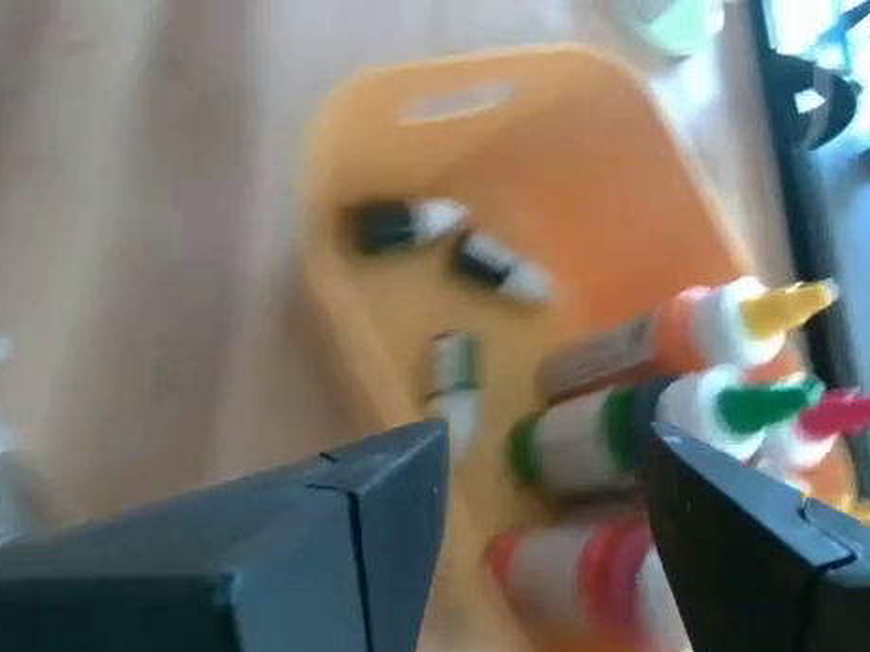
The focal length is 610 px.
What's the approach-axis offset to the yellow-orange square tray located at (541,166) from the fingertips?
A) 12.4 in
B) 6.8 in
B
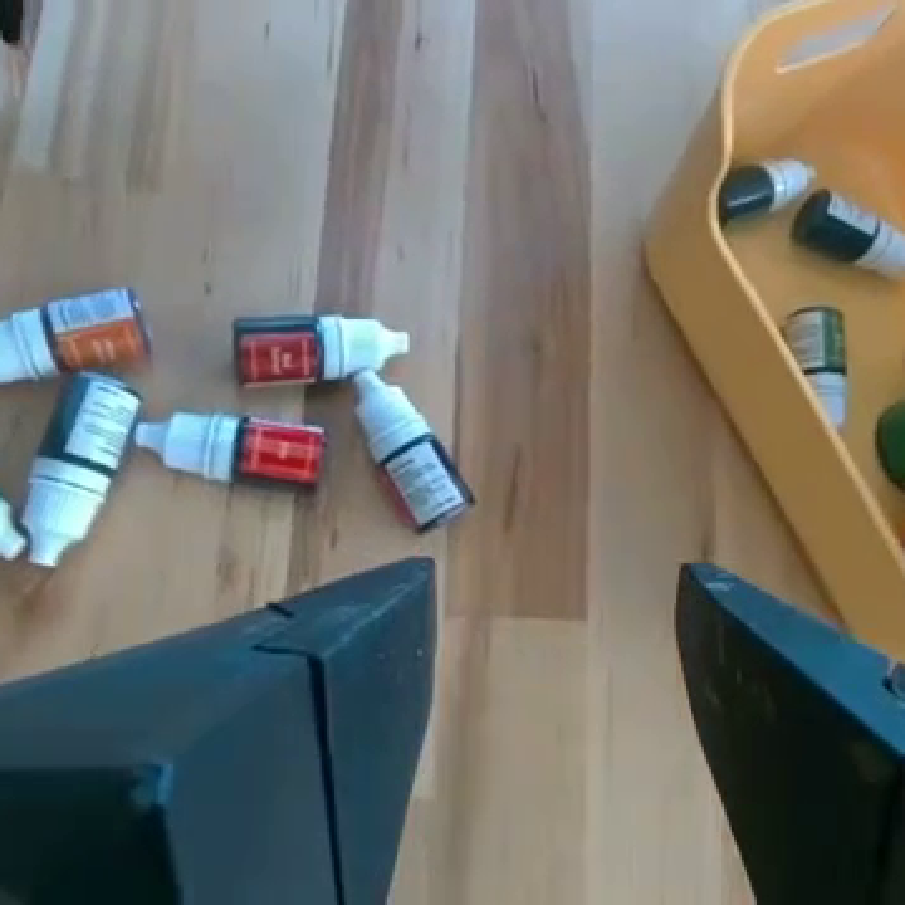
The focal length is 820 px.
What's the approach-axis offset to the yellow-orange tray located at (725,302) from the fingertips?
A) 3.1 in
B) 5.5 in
B
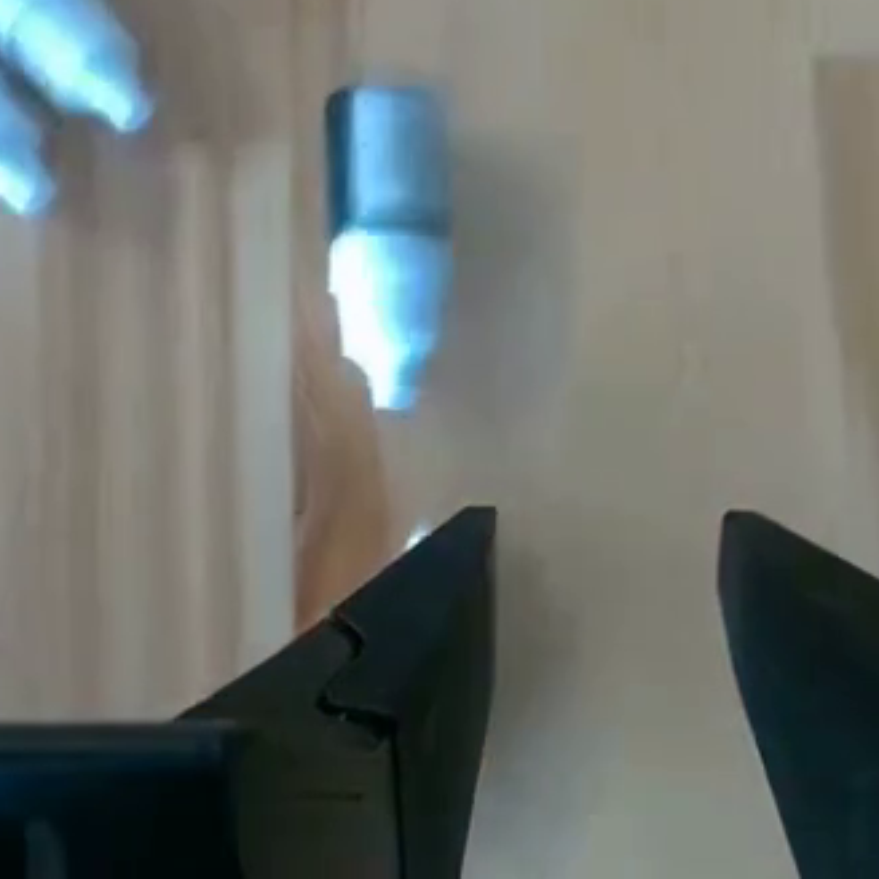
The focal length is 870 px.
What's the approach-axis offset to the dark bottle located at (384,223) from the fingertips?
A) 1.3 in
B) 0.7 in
A
